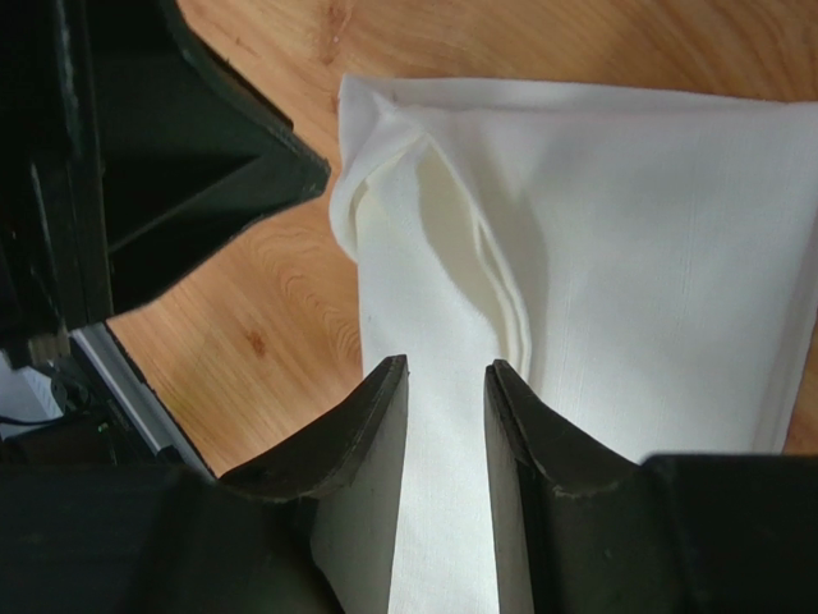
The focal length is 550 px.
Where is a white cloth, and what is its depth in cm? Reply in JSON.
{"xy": [587, 227], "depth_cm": 18.2}
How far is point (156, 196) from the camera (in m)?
0.123
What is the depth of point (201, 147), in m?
0.124
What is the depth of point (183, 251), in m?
0.143
